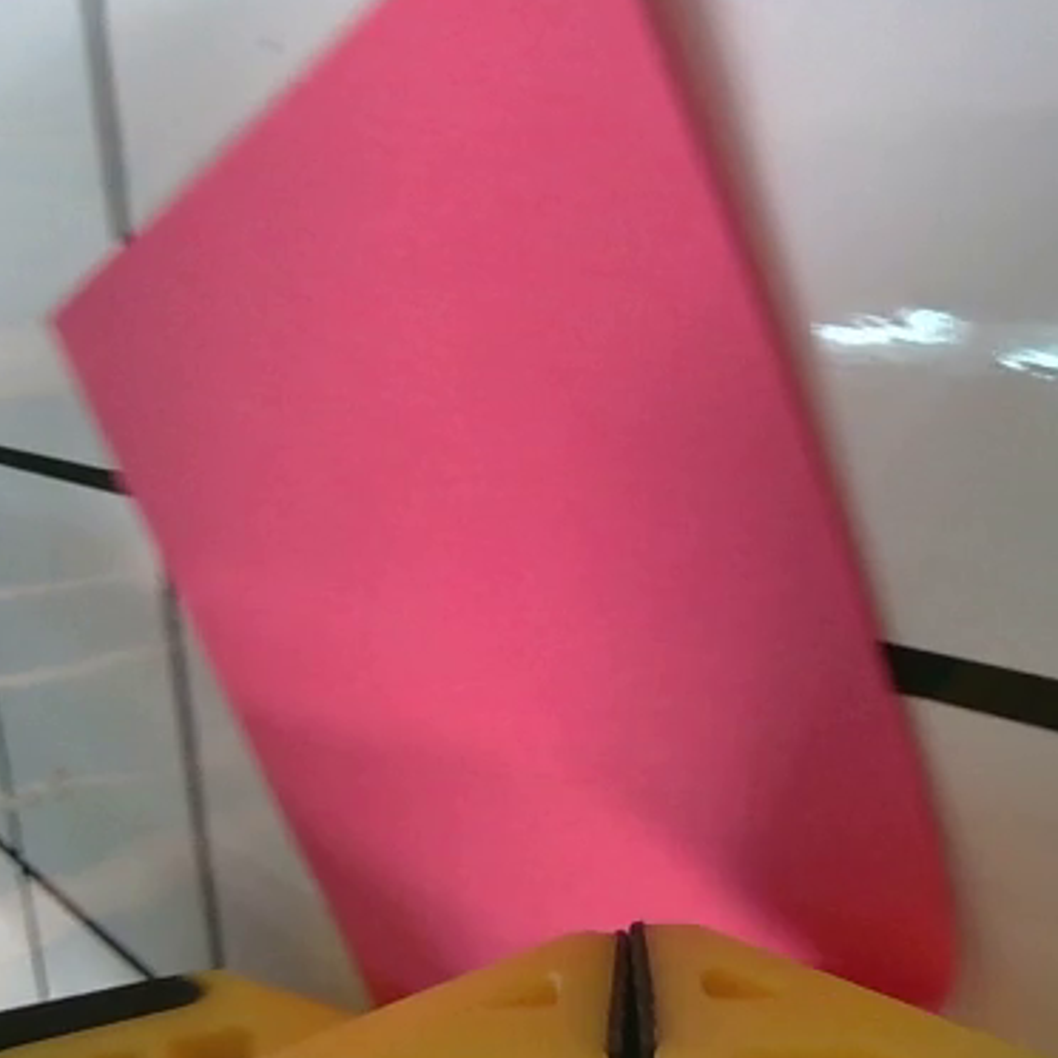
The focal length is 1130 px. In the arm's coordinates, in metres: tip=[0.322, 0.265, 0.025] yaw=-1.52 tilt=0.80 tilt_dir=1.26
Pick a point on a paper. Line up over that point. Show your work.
Paper: at (496, 533)
Spot straight below the gripper: (745, 918)
Gap right in the picture ≈ -0.028 m
Gap up in the picture ≈ 0.033 m
Picture right, in the arm's axes = (cos(yaw), sin(yaw)) = (cos(-1.52), sin(-1.52)) = (0.051, -0.999)
Picture up, in the arm's axes = (-sin(yaw), cos(yaw)) = (0.999, 0.051)
Move = gap right × picture right + gap up × picture up = -0.028 × (0.051, -0.999) + 0.033 × (0.999, 0.051) = (0.032, 0.030) m
Target = tip + move = (0.322, 0.265) + (0.032, 0.030) = (0.354, 0.295) m
Distance to move = √(0.032² + 0.030²) = 0.044 m
Lined up to begin with (within 0.02 m)? 0.044 ≥ 0.02, so no
